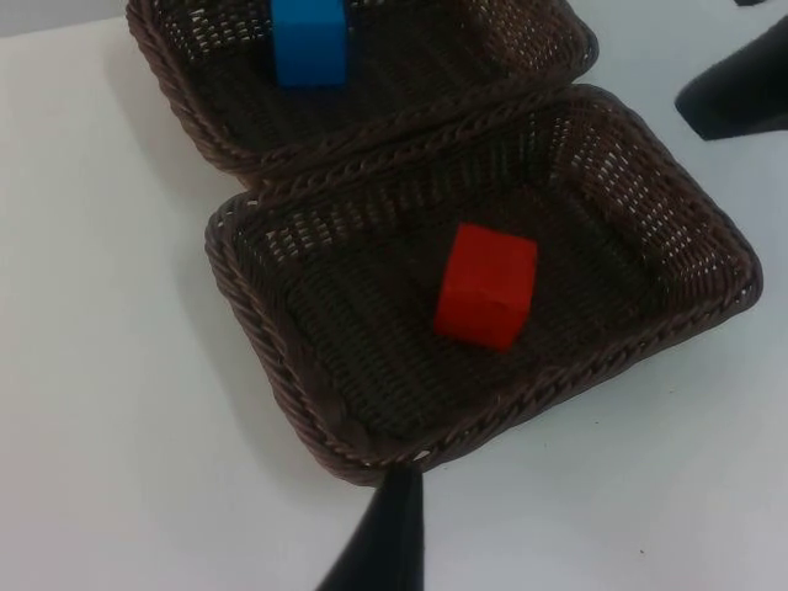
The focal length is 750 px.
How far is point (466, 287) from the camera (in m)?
0.422
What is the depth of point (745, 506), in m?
0.436
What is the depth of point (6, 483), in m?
0.403
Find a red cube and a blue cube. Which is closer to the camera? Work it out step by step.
Red cube: at (486, 287), depth ≈ 42.2 cm
Blue cube: at (309, 42), depth ≈ 52.6 cm
Comparison: 42.2 < 52.6
Closer to the camera: red cube
